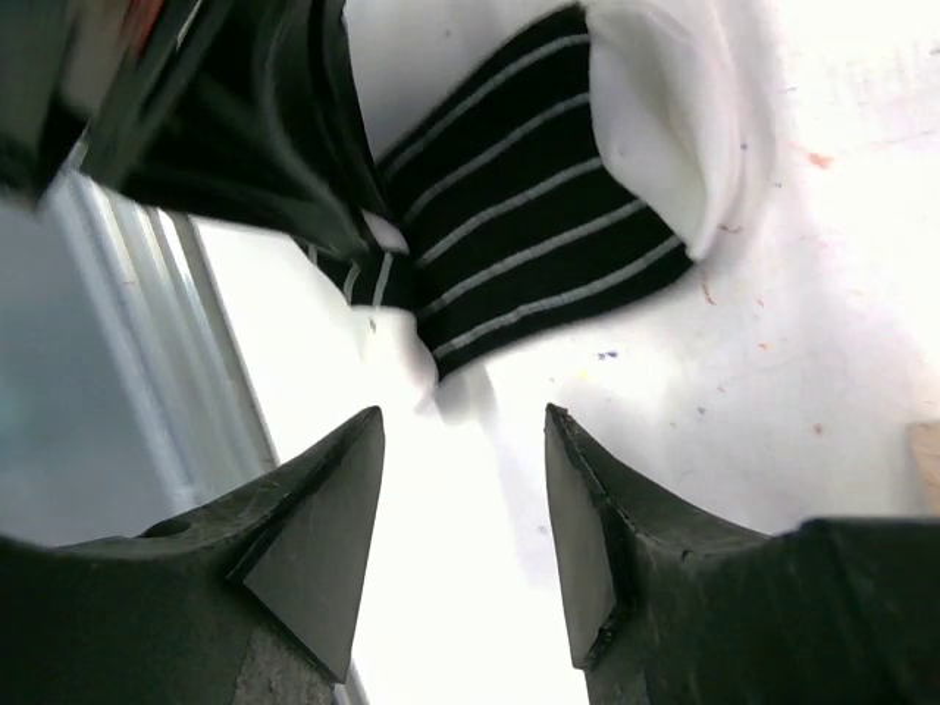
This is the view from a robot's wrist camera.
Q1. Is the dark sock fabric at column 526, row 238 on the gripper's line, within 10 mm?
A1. no

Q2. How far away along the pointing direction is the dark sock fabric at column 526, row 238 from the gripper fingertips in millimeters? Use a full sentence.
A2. In the gripper's forward direction, the gap from the tips to the dark sock fabric at column 526, row 238 measures 65 mm.

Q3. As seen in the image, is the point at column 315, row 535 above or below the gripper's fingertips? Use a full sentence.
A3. The point at column 315, row 535 appears below the gripper's fingertips in the image.

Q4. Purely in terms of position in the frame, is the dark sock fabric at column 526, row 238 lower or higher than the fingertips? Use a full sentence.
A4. In the frame, the dark sock fabric at column 526, row 238 appears higher than the fingertips.

